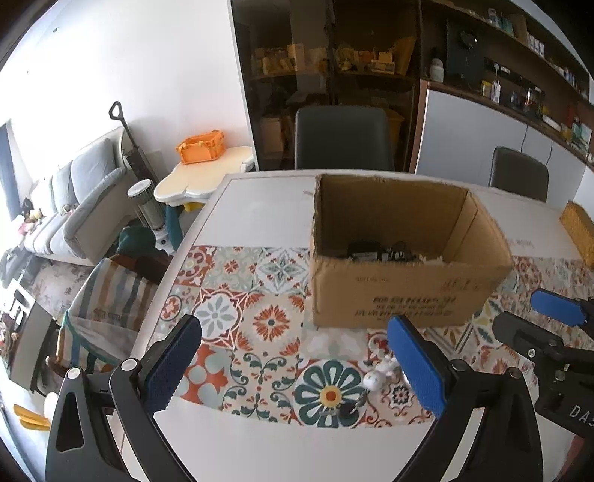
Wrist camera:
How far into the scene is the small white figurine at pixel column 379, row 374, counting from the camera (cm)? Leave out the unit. 22.9
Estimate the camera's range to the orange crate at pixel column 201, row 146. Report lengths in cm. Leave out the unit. 129.1
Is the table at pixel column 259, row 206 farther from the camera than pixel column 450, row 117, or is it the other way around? pixel column 450, row 117
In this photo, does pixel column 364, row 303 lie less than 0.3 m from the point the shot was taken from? yes
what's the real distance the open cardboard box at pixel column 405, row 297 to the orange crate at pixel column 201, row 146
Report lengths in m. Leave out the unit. 1.447
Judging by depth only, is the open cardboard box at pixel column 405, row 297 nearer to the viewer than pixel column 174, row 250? yes
